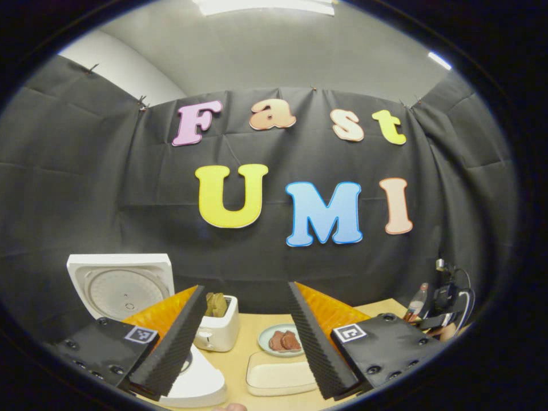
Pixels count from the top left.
1. Check the photo: how much farther is the spot at pixel (x=369, y=217) than the spot at pixel (x=235, y=341)?
A: 156 mm
B: 322 mm
C: 1374 mm
D: 665 mm
B
2. Check the photo: how much farther is the spot at pixel (x=170, y=121) than the spot at pixel (x=113, y=149)?
A: 90 mm
B: 755 mm
C: 371 mm
D: 182 mm
D
3. Check the photo: how much farther is the spot at pixel (x=178, y=100) than the spot at pixel (x=395, y=234)?
A: 76 mm
B: 21 mm
C: 40 mm
D: 143 mm
D
4. Find the depth of the spot at pixel (x=339, y=181).
A: 1319 mm
B: 853 mm
B
5. I'm wondering how far the spot at pixel (x=113, y=149) is from the spot at pixel (x=369, y=217).
A: 1031 mm
B: 1481 mm
B
